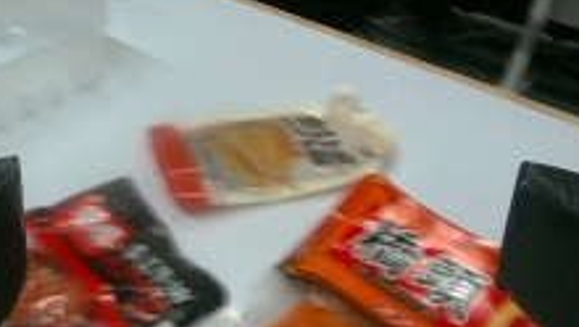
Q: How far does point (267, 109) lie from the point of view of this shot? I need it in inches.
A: approx. 17.5 in
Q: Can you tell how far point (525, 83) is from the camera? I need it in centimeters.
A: approx. 183.3 cm
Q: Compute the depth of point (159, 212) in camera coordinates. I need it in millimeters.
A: approx. 338 mm
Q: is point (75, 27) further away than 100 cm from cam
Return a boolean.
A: false
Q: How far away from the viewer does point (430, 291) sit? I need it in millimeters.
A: approx. 299 mm
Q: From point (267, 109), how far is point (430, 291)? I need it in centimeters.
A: approx. 20.0 cm
